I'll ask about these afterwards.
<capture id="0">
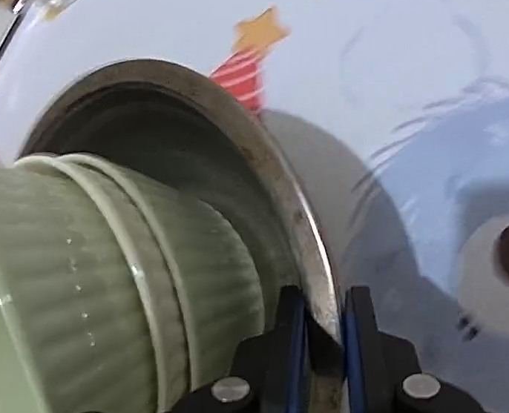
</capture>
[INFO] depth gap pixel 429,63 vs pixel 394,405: 9.9 cm.
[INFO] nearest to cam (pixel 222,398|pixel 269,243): Pixel 222,398.
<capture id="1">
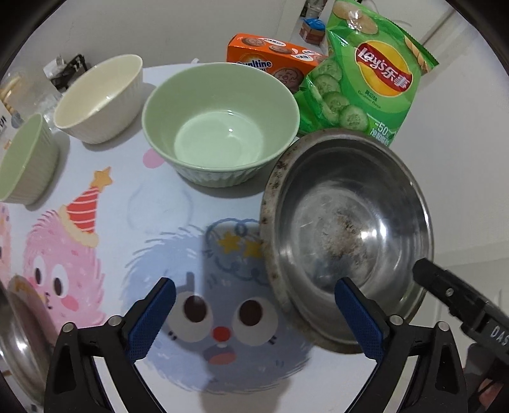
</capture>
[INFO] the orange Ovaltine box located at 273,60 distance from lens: 16.6 cm.
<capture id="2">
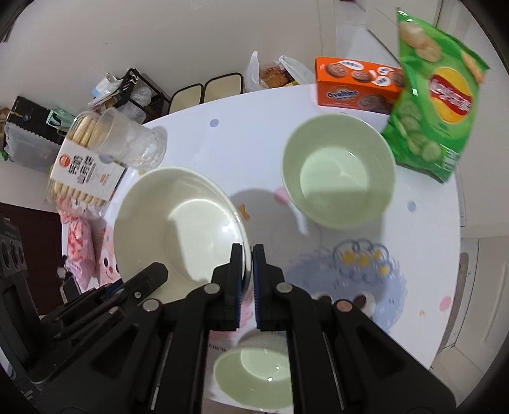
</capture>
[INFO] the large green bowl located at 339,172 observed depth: 22.3 cm.
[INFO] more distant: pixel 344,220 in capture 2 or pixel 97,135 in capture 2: Pixel 97,135 in capture 2.
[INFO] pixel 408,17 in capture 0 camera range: 18.1 cm.
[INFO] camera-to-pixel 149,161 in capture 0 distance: 17.5 cm.
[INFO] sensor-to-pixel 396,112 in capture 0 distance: 17.9 cm.
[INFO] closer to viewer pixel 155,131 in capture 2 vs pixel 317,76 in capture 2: Pixel 317,76 in capture 2.
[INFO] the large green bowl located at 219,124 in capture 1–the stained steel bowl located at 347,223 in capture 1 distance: 16.7 cm.
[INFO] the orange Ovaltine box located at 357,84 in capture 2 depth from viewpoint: 17.7 cm.
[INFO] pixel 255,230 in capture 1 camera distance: 16.9 cm.
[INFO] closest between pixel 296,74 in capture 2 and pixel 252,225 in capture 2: Pixel 252,225 in capture 2.
